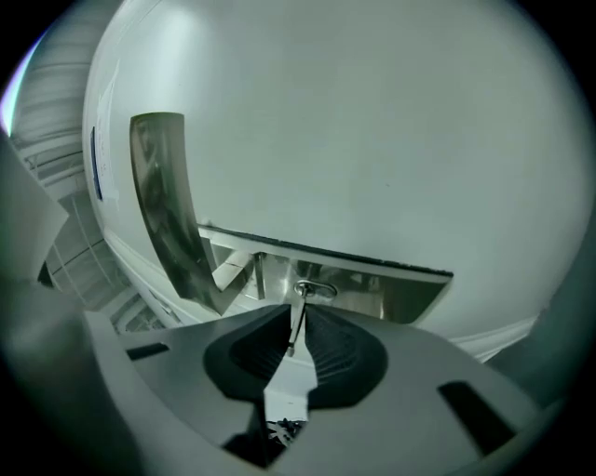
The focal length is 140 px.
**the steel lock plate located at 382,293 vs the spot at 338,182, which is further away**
steel lock plate located at 382,293

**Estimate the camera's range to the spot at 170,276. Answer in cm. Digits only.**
7.2

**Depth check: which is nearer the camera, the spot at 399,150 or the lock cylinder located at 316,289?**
spot at 399,150

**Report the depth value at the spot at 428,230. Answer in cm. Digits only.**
8.3

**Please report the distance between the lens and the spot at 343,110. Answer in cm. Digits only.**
6.6

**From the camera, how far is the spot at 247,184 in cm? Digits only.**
10.1

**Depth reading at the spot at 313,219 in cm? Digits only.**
10.2

